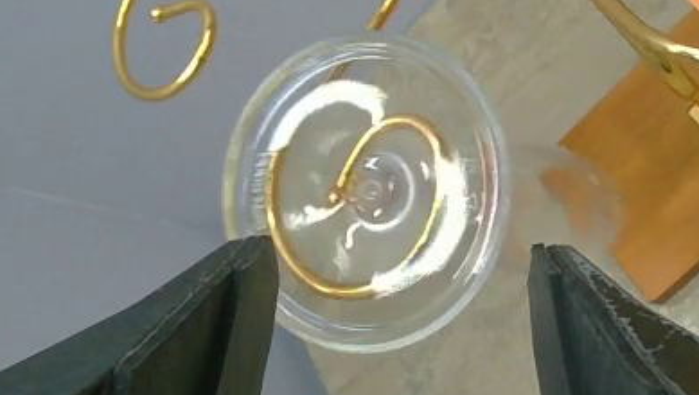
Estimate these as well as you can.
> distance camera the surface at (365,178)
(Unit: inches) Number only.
6.8
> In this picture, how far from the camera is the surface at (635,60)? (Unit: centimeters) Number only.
50.2
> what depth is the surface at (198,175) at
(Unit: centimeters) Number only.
68.1
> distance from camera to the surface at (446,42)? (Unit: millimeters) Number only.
614
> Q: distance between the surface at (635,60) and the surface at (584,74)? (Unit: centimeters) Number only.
3.7
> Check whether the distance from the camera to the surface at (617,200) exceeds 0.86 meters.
Nope.
